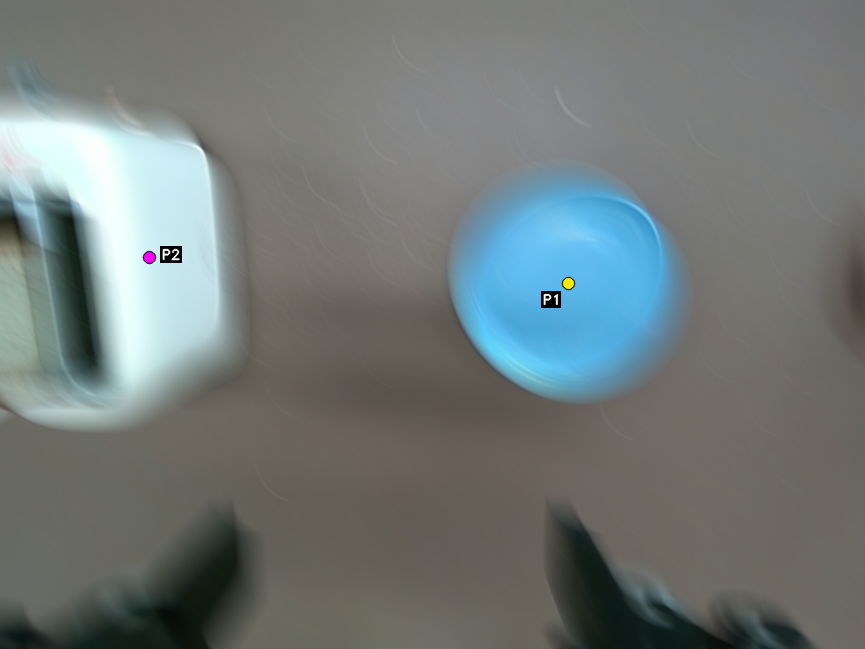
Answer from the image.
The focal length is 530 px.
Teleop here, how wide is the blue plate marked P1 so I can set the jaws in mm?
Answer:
approximately 199 millimeters
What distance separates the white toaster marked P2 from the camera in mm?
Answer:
approximately 379 millimeters
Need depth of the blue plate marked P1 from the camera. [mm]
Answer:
approximately 504 millimeters
